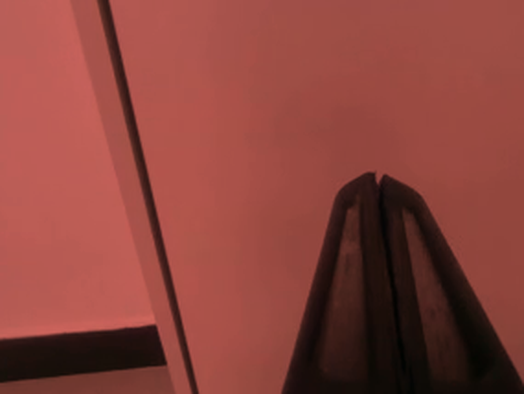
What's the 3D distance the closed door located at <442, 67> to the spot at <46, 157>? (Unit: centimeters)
Measured point to point, the closed door located at <442, 67> and the spot at <46, 157> are 46.1 cm apart.
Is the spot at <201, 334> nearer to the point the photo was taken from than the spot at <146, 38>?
no
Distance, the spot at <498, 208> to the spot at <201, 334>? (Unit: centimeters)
The real-world distance between the spot at <498, 208> and the spot at <201, 334> is approximately 20.4 cm.
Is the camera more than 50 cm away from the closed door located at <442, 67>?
no
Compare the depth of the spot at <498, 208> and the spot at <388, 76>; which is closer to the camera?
Between the spot at <498, 208> and the spot at <388, 76>, the one that comes first in depth is the spot at <388, 76>.
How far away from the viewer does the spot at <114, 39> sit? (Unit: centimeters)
The spot at <114, 39> lies at roughly 26.8 cm from the camera.
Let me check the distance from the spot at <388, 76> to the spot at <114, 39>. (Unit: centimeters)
The spot at <388, 76> and the spot at <114, 39> are 12.5 cm apart.
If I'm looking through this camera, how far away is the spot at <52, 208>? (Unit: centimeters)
The spot at <52, 208> is at a depth of 67.2 cm.
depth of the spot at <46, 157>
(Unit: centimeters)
The picture puts the spot at <46, 157> at a depth of 63.4 cm.
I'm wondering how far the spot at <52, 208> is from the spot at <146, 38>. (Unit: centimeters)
A straight line from the spot at <146, 38> to the spot at <52, 208> would be 44.8 cm long.
